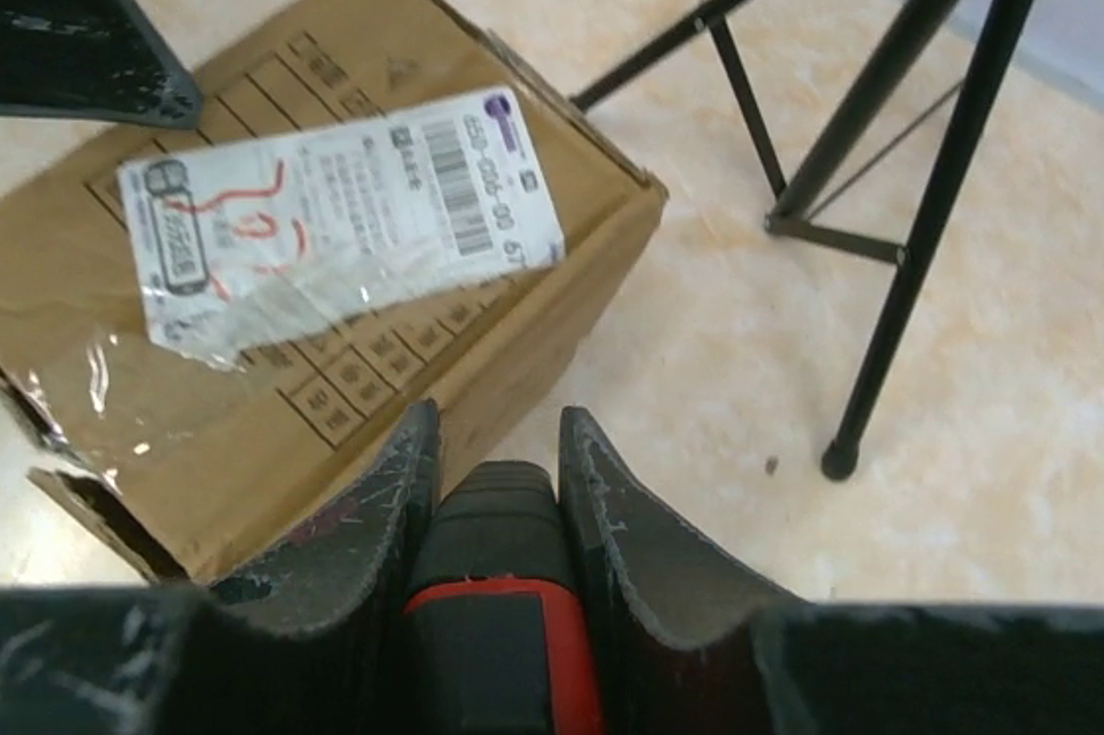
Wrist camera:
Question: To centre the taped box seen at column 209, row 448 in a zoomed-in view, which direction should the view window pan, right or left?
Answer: left

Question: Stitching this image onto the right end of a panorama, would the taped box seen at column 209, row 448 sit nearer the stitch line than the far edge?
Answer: yes

